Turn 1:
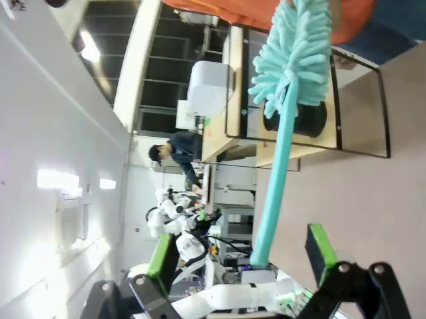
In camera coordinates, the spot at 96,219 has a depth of 405 centimetres.
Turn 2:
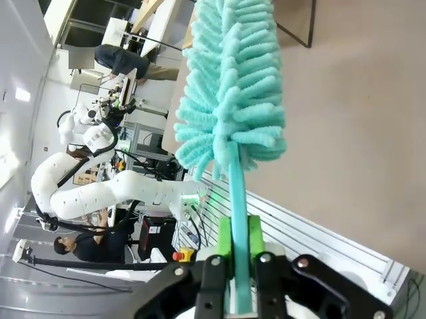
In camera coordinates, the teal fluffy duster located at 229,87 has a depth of 14 centimetres.
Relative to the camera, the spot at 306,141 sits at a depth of 48 centimetres.
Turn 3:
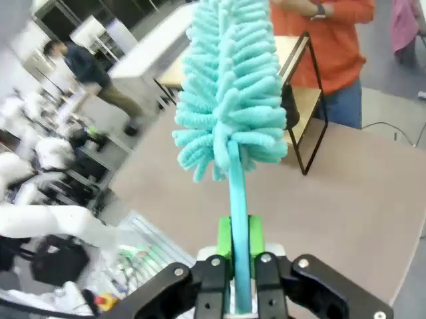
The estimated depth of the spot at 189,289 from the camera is 9 centimetres.
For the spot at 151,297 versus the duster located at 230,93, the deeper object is the duster located at 230,93.
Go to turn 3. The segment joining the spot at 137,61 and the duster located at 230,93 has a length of 201 centimetres.
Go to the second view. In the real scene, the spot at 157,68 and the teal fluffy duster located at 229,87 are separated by 281 centimetres, point to point.
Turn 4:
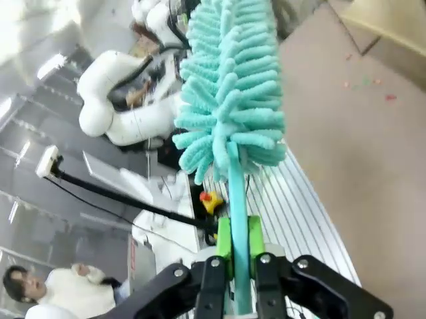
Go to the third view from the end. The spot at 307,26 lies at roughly 50 centimetres from the camera.
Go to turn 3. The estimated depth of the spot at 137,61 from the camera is 185 centimetres.
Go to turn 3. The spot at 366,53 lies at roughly 175 centimetres from the camera.
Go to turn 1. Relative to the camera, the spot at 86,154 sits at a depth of 351 centimetres.
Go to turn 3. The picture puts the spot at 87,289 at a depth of 95 centimetres.
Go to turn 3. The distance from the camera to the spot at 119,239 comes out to 94 centimetres.
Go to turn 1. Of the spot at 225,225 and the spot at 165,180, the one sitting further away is the spot at 165,180.
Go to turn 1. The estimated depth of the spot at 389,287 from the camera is 7 centimetres.
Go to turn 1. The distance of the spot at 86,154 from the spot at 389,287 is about 399 centimetres.
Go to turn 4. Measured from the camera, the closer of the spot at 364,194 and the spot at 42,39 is the spot at 364,194.
